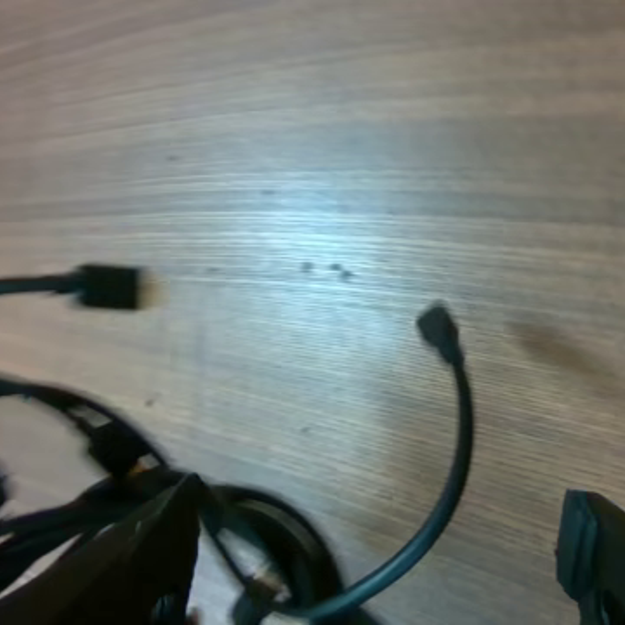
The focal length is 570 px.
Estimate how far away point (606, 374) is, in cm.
25.0
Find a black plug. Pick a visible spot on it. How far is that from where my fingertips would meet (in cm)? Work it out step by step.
Where the fingertips would meet: pixel (385, 517), depth: about 9.5 cm
Black plug: pixel (436, 323), depth: about 28.6 cm
Ahead = object depth - fingertip depth = 28.6 - 9.5 = 19.1 cm
Right of the fingertips: about 2.5 cm
Down from the fingertips: about -2.8 cm
Straight-line distance = sqrt(ahead^2 + right^2 + down^2) = sqrt(19.1^2 + 2.5^2 + (-2.8)^2) = 19.5 cm
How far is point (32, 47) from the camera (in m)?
0.484
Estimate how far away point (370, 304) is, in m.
0.308
